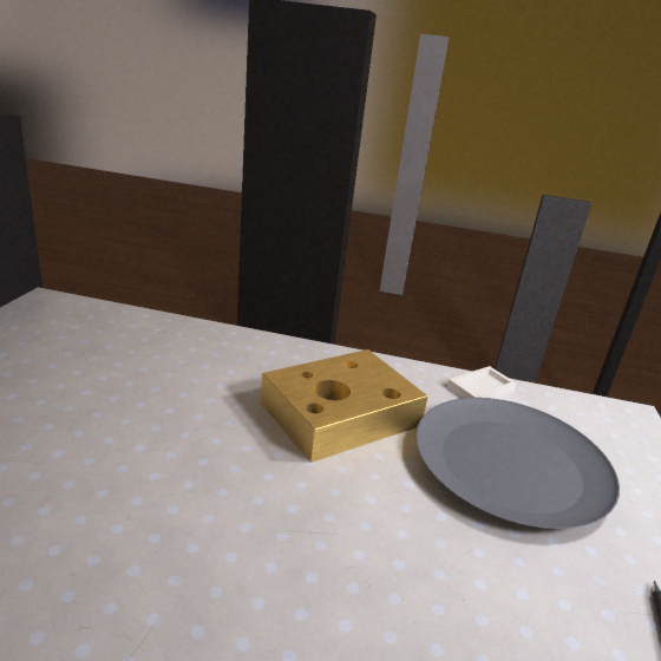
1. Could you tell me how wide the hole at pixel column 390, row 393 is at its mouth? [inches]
1.0
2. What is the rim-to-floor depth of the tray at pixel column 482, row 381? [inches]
0.4
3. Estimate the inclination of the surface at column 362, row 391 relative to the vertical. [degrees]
90
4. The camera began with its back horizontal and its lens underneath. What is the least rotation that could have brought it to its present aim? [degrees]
63
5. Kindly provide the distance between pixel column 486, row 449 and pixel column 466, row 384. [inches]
6.1
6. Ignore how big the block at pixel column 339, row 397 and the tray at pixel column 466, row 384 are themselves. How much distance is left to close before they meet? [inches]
4.0
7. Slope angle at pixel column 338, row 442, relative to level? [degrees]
90
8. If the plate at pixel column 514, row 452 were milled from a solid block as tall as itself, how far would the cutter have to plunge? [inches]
0.6
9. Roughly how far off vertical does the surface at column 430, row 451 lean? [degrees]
68
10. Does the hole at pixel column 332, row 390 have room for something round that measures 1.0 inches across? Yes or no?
yes
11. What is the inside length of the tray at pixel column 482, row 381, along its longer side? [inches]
3.1
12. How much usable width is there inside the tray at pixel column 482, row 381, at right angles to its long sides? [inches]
1.7
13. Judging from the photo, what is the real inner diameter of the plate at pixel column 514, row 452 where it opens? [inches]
9.4
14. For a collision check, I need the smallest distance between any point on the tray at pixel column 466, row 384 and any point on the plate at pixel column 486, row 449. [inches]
0.4
